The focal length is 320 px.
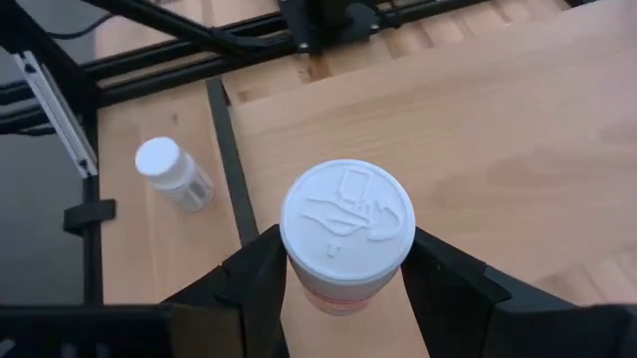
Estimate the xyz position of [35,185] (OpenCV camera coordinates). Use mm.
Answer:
(-369, 5, 420)

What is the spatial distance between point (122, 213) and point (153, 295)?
4.43 inches

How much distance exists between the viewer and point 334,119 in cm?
25.3

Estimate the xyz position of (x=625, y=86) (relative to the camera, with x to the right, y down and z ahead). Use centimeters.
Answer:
(24.6, -7.6, 25.4)

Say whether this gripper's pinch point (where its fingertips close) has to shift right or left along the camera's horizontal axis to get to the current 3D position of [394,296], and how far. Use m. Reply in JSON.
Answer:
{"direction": "right", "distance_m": 0.038}

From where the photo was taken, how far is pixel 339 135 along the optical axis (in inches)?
9.71

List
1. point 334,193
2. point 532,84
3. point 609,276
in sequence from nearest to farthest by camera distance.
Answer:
point 334,193 → point 609,276 → point 532,84

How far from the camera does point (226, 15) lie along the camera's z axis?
519 mm

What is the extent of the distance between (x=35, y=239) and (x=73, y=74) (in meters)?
0.21

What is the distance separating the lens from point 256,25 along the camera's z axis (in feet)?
1.57

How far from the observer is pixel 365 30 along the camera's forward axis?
46.2cm

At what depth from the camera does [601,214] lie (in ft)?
0.70

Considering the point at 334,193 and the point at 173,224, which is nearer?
the point at 334,193

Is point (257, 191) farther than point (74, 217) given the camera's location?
No

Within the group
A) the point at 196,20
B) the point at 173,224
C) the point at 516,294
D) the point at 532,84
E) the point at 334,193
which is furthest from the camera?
the point at 196,20

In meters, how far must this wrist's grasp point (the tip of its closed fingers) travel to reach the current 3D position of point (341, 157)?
0.14

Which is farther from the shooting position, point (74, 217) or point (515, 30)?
point (74, 217)

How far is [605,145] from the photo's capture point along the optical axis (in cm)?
23.3

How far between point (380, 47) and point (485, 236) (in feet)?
1.16

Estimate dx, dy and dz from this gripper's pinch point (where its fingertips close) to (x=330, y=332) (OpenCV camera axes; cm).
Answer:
(-0.1, 7.1, 8.2)

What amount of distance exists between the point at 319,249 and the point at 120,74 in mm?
515

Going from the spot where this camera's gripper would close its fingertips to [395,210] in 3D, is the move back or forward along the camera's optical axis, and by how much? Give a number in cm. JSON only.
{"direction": "back", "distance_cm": 1.7}

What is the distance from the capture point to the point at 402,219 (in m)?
0.09

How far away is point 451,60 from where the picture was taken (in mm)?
273

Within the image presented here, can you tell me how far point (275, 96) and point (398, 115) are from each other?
0.10m

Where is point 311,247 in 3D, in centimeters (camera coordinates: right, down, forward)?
(-0.1, 1.8, 8.8)
